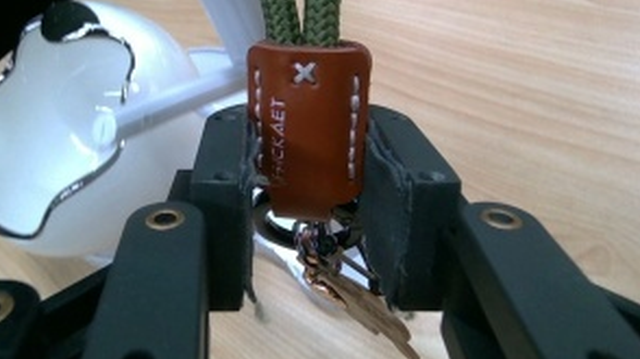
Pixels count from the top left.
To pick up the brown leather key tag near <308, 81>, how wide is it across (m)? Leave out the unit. 0.019
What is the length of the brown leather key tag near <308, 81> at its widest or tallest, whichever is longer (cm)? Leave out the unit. 3.2
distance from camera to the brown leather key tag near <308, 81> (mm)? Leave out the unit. 83
